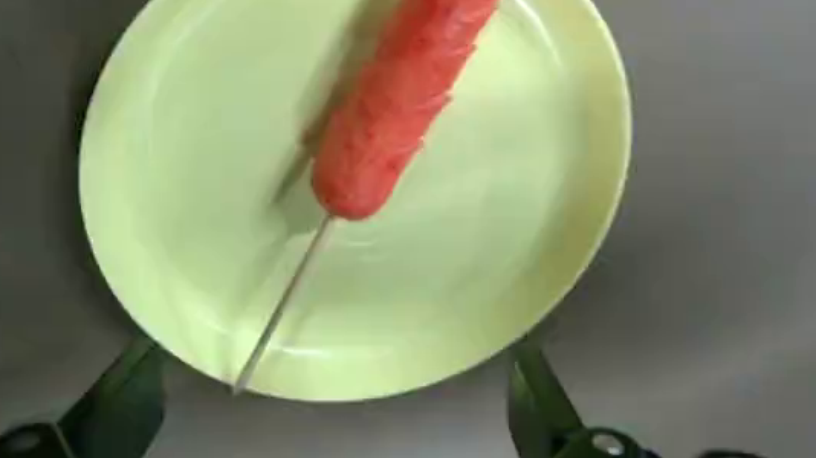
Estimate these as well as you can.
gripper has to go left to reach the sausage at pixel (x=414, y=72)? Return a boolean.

False

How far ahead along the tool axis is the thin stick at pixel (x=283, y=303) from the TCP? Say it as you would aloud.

Six centimetres

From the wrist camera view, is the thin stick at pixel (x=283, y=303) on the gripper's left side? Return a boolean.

True

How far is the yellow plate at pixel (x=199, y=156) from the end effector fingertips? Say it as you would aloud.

Eight centimetres

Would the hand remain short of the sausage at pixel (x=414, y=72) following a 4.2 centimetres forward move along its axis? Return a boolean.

False

